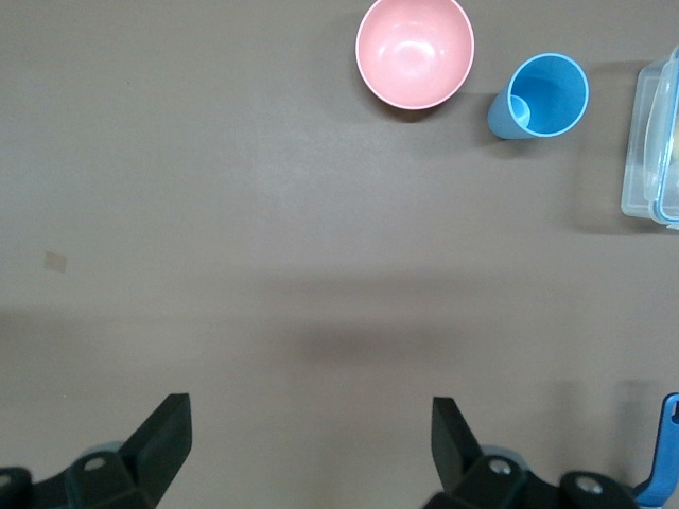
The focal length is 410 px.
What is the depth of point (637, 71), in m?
0.521
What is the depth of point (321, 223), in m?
0.548
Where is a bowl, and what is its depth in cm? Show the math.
Location: (414, 42)
Endpoints: (355, 54), (473, 54)
Span in pixels = 473 - 355 = 118 px
True span: about 13.6 cm
Depth = focal length * true span / span in pixels = 410 * 13.6 / 118 = 47.3 cm
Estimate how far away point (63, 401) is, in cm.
58.5
